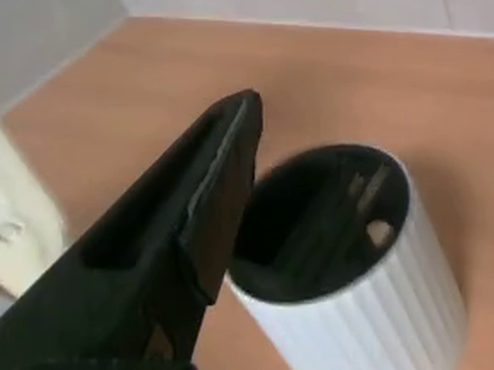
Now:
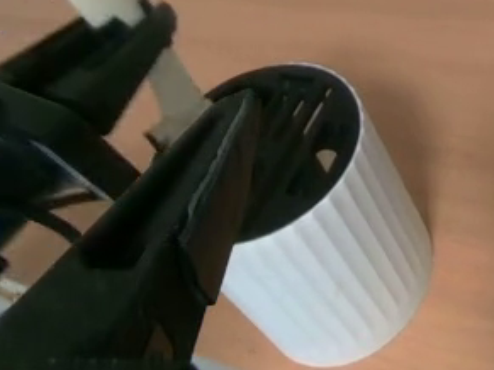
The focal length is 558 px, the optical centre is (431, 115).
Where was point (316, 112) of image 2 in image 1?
[369, 186]
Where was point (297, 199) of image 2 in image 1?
[354, 265]
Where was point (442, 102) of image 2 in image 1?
[477, 176]
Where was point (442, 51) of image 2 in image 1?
[478, 128]
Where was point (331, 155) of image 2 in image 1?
[384, 225]
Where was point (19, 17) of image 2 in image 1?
[87, 81]
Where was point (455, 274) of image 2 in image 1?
[489, 343]
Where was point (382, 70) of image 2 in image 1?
[422, 143]
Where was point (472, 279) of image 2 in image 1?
out of view
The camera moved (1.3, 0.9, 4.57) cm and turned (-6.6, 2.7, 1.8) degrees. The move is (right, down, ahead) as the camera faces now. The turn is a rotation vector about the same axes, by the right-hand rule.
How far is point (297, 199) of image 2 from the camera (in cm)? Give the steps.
Same point in image 1: (354, 265)
Lens distortion: small
Without the rotation = (354, 265) rotated by (6.6, -2.7, -1.8) degrees = (333, 201)
Parallax in x = 333 - 297 = 36 px
Pixels from centre = 333 - 431 = -98 px
Depth = (focal length * move right - pixels from centre * move ahead) / parallax = (558 * 1.3 - (-98) * 4.57) / 36 = (725.4 - (-447.86)) / 36 = 1173.26 / 36 = 32.6 cm
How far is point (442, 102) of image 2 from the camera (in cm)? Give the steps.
Same point in image 1: (477, 176)
Lens distortion: small
Without the rotation = (477, 176) rotated by (6.6, -2.7, -1.8) degrees = (451, 110)
Parallax in x = 451 - 442 = 9 px, too small to triangulate
Estimated depth ≈ 63.4 cm
